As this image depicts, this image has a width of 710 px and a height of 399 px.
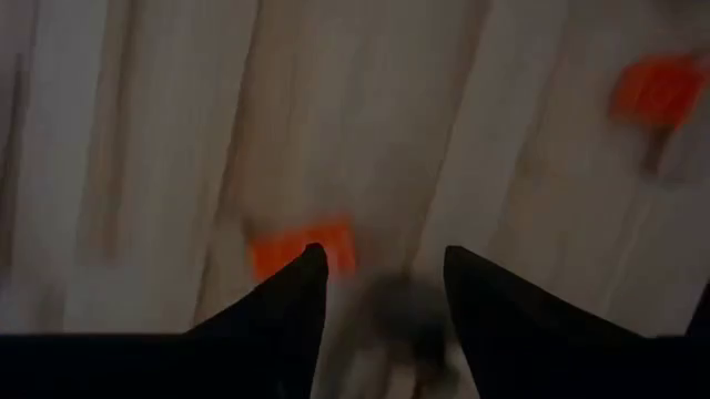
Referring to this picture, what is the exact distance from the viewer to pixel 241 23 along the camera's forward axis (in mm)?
223

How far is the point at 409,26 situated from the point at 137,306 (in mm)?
266

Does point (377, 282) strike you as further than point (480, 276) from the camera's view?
Yes

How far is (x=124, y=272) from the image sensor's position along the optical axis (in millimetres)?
250

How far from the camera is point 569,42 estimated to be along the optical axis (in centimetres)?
21.9

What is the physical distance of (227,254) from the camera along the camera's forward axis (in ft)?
0.809

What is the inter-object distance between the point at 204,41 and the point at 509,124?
0.658ft

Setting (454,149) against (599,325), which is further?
(454,149)

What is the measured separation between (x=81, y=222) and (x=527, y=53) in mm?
315

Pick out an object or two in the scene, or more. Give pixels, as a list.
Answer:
- orange block [302, 244]

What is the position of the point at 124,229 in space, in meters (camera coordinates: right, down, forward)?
(-0.160, 0.019, 0.245)

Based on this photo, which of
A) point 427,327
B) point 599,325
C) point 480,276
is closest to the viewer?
point 599,325

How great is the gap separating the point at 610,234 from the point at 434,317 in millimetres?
133

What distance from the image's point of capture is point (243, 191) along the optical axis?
0.786 ft

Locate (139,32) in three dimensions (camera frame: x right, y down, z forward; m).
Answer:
(-0.138, -0.108, 0.225)

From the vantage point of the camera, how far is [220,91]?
0.753ft

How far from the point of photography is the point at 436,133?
0.231 metres

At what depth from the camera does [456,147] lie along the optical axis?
23.2 centimetres
